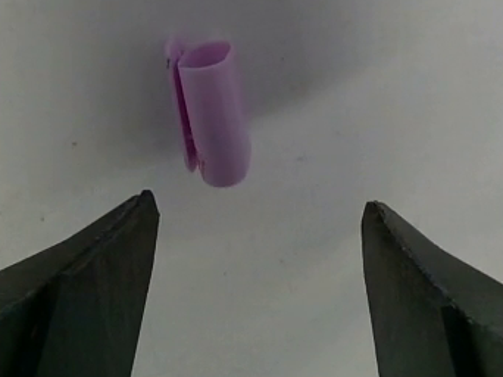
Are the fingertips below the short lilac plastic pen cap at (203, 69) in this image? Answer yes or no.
Yes.
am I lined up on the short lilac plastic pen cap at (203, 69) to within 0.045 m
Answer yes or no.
Yes.
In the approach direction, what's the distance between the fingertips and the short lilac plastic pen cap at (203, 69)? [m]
0.034 m.
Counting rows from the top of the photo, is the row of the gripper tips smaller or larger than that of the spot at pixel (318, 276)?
Smaller.
